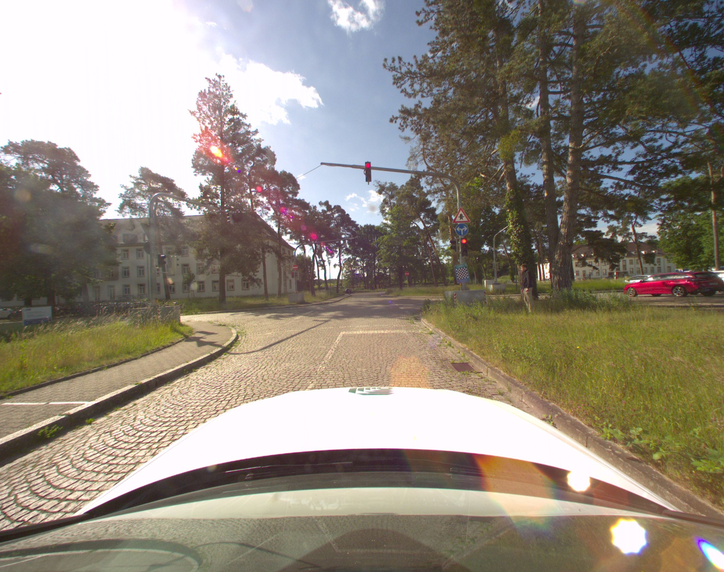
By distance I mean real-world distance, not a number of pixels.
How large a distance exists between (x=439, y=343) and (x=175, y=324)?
10135 millimetres

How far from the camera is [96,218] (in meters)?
27.2

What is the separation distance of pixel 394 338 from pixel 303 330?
13.3ft

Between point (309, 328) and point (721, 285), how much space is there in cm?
2176

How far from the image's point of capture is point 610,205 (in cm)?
1517

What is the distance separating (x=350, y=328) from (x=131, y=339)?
6.34 metres

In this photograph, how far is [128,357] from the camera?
21.1 feet

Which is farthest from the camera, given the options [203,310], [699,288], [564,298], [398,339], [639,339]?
[203,310]

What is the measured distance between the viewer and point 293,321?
13.4 metres

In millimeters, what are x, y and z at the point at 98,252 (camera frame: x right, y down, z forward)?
(-24964, -2896, 25210)

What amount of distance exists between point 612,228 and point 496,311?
85.0 metres

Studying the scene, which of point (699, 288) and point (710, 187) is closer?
point (710, 187)

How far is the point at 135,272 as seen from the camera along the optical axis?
5318 cm

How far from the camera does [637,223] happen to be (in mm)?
70368

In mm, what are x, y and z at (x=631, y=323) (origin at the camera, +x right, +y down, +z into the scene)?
(6048, 876, 6198)

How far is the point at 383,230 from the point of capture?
140 ft

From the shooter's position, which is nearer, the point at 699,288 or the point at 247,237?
the point at 699,288

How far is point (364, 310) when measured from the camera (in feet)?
57.0

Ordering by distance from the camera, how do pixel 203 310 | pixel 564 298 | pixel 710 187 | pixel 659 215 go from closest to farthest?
pixel 564 298 < pixel 710 187 < pixel 659 215 < pixel 203 310

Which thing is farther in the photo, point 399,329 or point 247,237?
point 247,237

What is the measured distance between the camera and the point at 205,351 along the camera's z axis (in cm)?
721

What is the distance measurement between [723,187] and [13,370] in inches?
883

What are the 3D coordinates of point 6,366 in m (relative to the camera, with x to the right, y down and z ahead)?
(-6.99, 1.57, 5.26)
